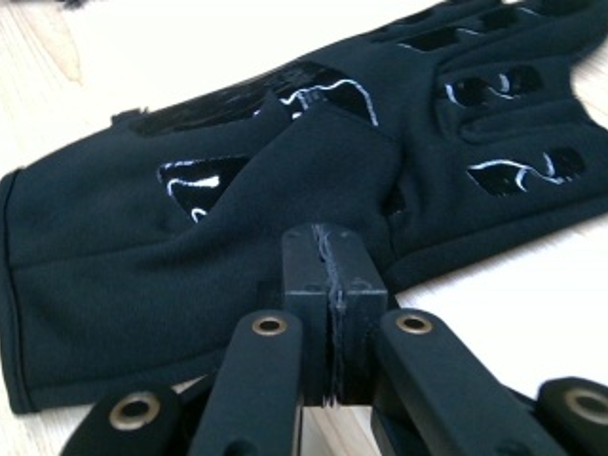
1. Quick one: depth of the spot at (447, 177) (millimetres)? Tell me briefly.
The spot at (447, 177) appears at a camera distance of 114 millimetres.
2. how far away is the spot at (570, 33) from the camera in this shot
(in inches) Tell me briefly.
The camera is separated from the spot at (570, 33) by 5.8 inches.
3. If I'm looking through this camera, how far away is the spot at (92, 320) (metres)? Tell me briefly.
In camera coordinates, the spot at (92, 320) has a depth of 0.097 metres.
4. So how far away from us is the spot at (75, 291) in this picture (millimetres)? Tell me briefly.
Looking through the camera, the spot at (75, 291) is about 102 millimetres away.
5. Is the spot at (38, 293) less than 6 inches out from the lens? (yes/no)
yes
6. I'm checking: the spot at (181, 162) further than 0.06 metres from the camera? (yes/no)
yes
